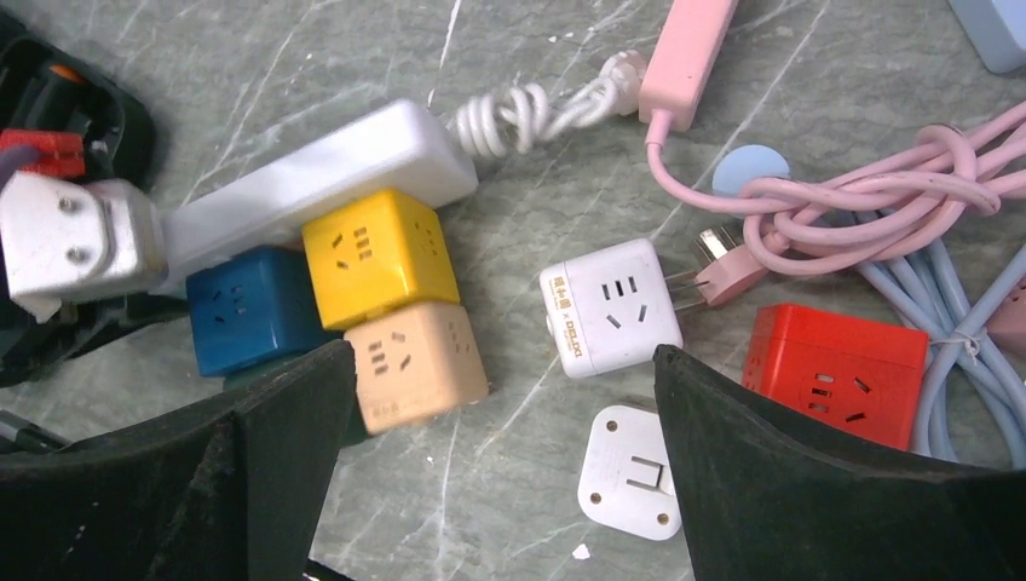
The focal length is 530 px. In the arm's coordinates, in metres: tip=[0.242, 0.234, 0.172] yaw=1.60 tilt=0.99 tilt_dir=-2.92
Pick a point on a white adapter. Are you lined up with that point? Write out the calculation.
White adapter: at (610, 320)
Going straight down, the gripper lands at: (572, 348)
Gap right in the image ≈ 0.018 m
Gap up in the image ≈ 0.013 m
Image right, in the arm's axes = (cos(yaw), sin(yaw)) = (cos(1.60), sin(1.60)) = (-0.029, 1.000)
Image up, in the arm's axes = (-sin(yaw), cos(yaw)) = (-1.000, -0.029)
Move = gap right × image right + gap up × image up = 0.018 × (-0.029, 1.000) + 0.013 × (-1.000, -0.029) = (-0.014, 0.018) m
New position = tip + move = (0.242, 0.234) + (-0.014, 0.018) = (0.228, 0.252) m
Length of the move = √((-0.014)² + 0.018²) = 0.023 m
Lined up (within 0.02 m)? 0.023 ≥ 0.02, so no
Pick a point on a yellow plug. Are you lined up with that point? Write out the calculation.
Yellow plug: at (375, 242)
Going straight down, the gripper lands at: (572, 348)
Gap right in the image ≈ -0.098 m
Gap up in the image ≈ 0.054 m
Image right, in the arm's axes = (cos(yaw), sin(yaw)) = (cos(1.60), sin(1.60)) = (-0.029, 1.000)
Image up, in the arm's axes = (-sin(yaw), cos(yaw)) = (-1.000, -0.029)
Move = gap right × image right + gap up × image up = -0.098 × (-0.029, 1.000) + 0.054 × (-1.000, -0.029) = (-0.051, -0.100) m
New position = tip + move = (0.242, 0.234) + (-0.051, -0.100) = (0.191, 0.134) m
Length of the move = √((-0.051)² + (-0.100)²) = 0.112 m
Lined up (within 0.02 m)? 0.112 ≥ 0.02, so no
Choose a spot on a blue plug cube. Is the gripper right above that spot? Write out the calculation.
Blue plug cube: at (254, 317)
Going straight down, the gripper lands at: (572, 348)
Gap right in the image ≈ -0.171 m
Gap up in the image ≈ 0.016 m
Image right, in the arm's axes = (cos(yaw), sin(yaw)) = (cos(1.60), sin(1.60)) = (-0.029, 1.000)
Image up, in the arm's axes = (-sin(yaw), cos(yaw)) = (-1.000, -0.029)
Move = gap right × image right + gap up × image up = -0.171 × (-0.029, 1.000) + 0.016 × (-1.000, -0.029) = (-0.011, -0.171) m
New position = tip + move = (0.242, 0.234) + (-0.011, -0.171) = (0.231, 0.063) m
Length of the move = √((-0.011)² + (-0.171)²) = 0.171 m
Lined up (within 0.02 m)? 0.171 ≥ 0.02, so no
